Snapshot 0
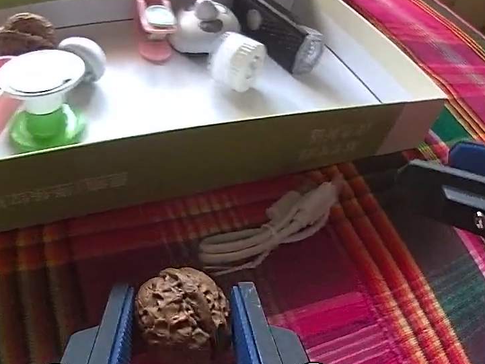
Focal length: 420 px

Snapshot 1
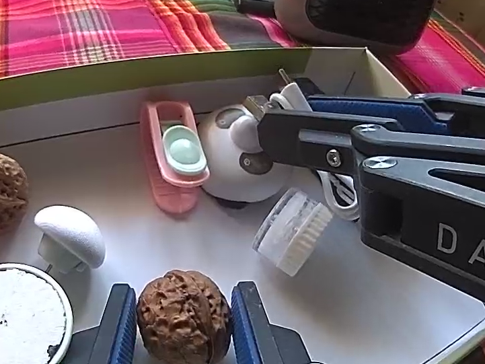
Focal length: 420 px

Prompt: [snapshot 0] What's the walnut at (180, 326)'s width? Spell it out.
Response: three centimetres

